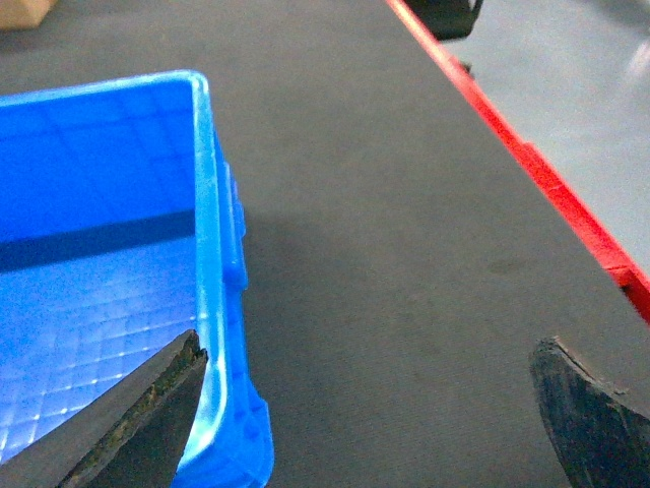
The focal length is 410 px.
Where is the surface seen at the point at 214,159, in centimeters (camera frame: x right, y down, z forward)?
(-8.3, -6.6, 28.7)

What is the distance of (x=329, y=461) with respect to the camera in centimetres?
31.9

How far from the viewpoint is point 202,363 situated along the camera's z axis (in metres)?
0.093

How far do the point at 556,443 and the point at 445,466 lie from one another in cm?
25.8

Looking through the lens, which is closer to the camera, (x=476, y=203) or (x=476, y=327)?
(x=476, y=327)

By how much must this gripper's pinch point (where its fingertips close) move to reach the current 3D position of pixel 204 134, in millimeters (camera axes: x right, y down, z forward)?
(-102, -109, 195)

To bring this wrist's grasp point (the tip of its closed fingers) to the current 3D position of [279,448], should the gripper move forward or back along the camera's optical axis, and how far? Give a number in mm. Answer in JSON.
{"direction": "forward", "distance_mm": 223}

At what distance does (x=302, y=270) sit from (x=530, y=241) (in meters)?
0.271

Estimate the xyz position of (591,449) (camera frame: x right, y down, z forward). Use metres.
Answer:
(0.051, 0.039, 0.080)

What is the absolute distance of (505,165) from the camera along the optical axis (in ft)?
1.907

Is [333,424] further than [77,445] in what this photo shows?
Yes

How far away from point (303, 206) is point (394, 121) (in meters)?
0.249

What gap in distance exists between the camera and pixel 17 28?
873 millimetres

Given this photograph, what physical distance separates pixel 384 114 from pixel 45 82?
2.147 ft

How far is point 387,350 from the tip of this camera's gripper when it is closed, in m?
0.295

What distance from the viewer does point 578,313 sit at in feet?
1.342

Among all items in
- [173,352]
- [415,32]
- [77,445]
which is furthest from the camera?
[415,32]

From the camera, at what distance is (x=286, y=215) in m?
0.525

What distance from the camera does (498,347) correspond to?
38.4 centimetres

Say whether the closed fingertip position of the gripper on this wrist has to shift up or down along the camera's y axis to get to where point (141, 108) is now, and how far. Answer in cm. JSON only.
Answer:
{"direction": "up", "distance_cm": 15.2}

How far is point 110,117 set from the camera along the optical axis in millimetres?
364

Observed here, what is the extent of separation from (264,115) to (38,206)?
0.380m

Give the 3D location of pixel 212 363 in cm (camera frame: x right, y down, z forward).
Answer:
(-5.9, 5.5, 20.0)

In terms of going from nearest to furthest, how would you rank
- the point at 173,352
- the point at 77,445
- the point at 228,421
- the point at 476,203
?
1. the point at 77,445
2. the point at 173,352
3. the point at 228,421
4. the point at 476,203

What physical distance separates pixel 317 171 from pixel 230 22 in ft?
2.127

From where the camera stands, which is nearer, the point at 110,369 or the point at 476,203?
the point at 110,369

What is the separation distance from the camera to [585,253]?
46.3cm
